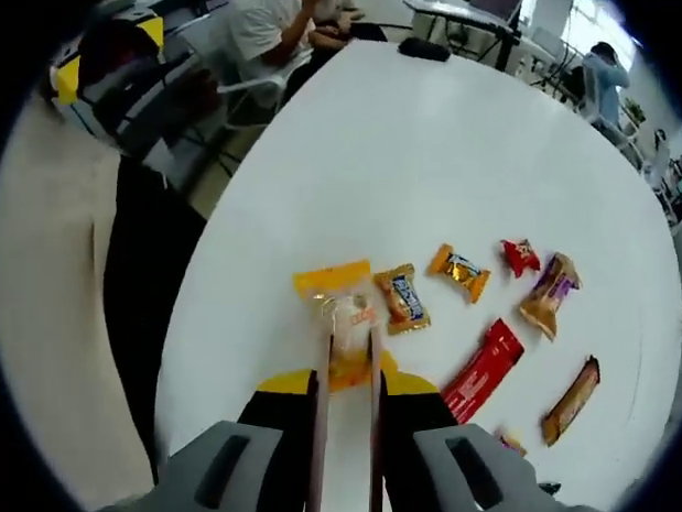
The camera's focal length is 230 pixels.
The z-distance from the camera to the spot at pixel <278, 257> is 16.8 cm.
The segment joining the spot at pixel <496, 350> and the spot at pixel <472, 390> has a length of 3.1 cm.
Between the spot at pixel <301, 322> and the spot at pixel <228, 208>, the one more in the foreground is the spot at pixel <301, 322>.
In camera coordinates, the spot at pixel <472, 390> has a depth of 10.9 cm.
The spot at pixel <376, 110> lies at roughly 22.6 cm from the camera.
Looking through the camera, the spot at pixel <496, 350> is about 11.8 cm away.
